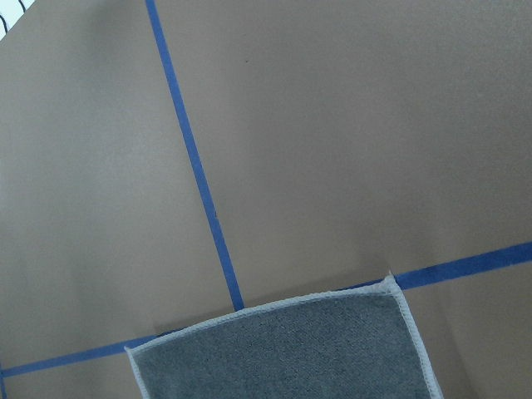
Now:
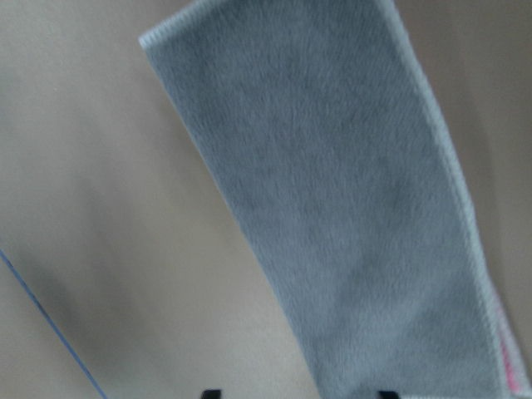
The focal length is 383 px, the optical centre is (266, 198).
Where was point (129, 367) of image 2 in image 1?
out of view
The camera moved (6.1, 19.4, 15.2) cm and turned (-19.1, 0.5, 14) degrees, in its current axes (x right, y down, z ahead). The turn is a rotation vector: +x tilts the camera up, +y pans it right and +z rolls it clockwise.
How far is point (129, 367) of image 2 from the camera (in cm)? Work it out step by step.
In image 1: out of view, so can't triangulate
Depth ≈ 38.4 cm
